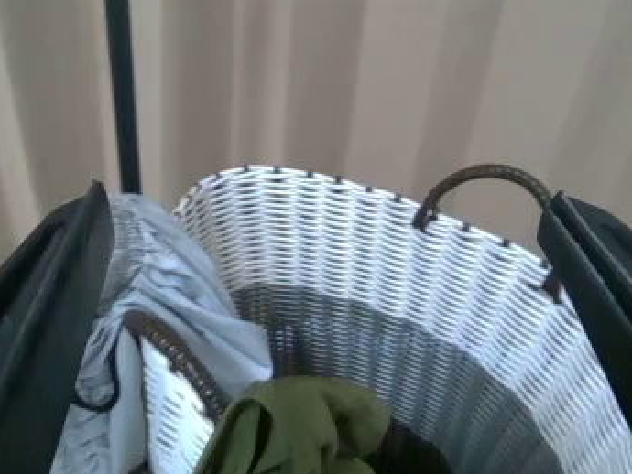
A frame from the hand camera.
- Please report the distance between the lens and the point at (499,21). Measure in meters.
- Depth: 0.797 m.
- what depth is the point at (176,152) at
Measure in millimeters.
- Depth: 864 mm.
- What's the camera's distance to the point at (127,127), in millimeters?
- Somewhere near 601 mm.
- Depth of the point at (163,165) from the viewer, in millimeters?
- Close to 875 mm.
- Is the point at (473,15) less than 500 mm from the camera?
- no
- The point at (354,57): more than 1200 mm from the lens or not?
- no
